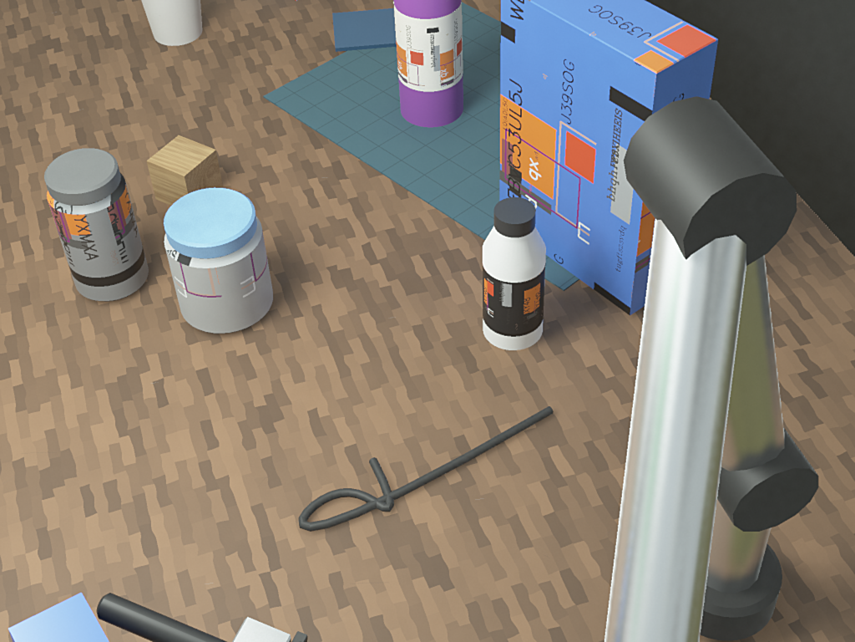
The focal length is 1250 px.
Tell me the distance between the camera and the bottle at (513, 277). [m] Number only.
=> 0.91
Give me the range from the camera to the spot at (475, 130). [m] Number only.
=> 1.16
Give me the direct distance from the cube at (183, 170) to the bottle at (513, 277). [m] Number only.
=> 0.33
